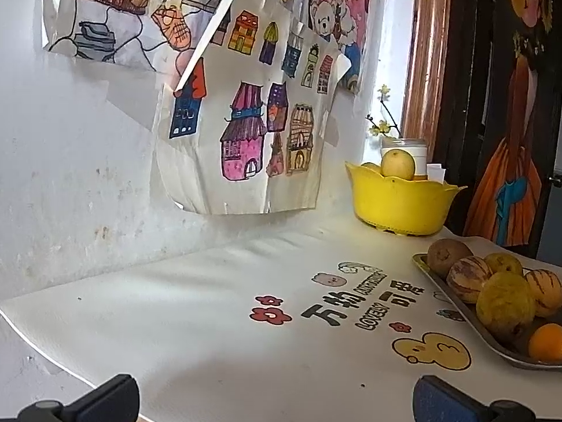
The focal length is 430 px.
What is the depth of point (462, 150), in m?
0.996
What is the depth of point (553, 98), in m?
1.290
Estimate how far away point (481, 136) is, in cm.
103.7
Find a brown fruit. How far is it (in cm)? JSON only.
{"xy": [444, 253], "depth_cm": 45.5}
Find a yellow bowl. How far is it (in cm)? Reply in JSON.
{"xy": [389, 203], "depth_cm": 68.3}
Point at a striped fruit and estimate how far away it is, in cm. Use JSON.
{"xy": [547, 289], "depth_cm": 38.4}
